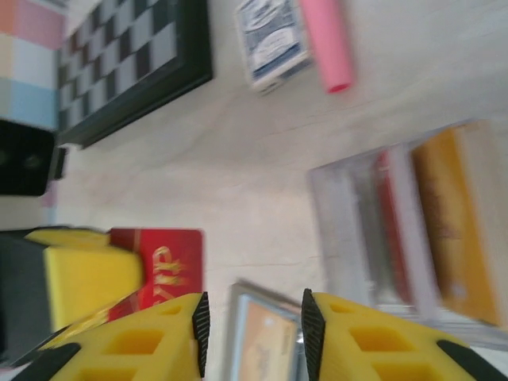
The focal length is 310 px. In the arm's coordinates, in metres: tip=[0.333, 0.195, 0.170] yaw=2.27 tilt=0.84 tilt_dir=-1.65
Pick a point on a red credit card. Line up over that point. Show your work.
Red credit card: at (163, 260)
Spot straight below the gripper: (371, 266)
Gap right in the image ≈ -0.060 m
Gap up in the image ≈ 0.009 m
Image right, in the arm's axes = (cos(yaw), sin(yaw)) = (cos(2.27), sin(2.27)) = (-0.644, 0.765)
Image up, in the arm's axes = (-sin(yaw), cos(yaw)) = (-0.765, -0.644)
Move = gap right × image right + gap up × image up = -0.060 × (-0.644, 0.765) + 0.009 × (-0.765, -0.644) = (0.032, -0.052) m
Goal = tip + move = (0.333, 0.195) + (0.032, -0.052) = (0.365, 0.143) m
Distance to move = √(0.032² + (-0.052)²) = 0.061 m
Lined up before the move (within 0.02 m)? 0.061 ≥ 0.02, so no
